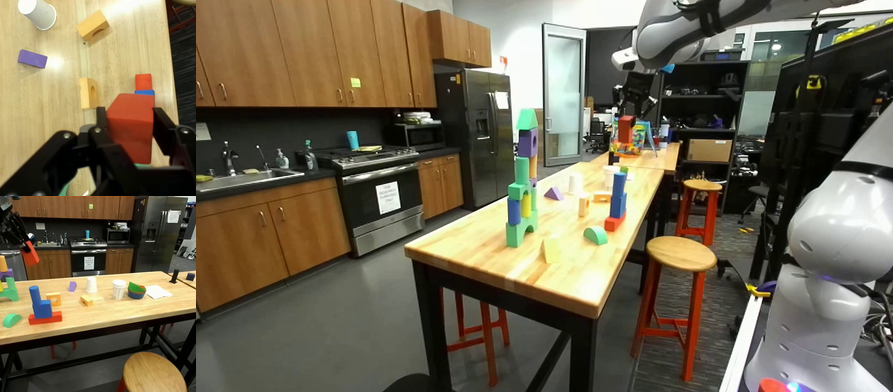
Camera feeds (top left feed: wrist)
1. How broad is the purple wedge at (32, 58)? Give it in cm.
~4.0 cm.
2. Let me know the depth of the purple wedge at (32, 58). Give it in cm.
~58.0 cm.
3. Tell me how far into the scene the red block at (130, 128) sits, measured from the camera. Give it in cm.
~14.4 cm.
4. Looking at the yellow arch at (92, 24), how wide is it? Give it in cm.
~4.5 cm.
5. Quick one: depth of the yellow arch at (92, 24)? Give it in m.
~0.515 m.
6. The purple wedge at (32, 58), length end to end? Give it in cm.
~8.1 cm.
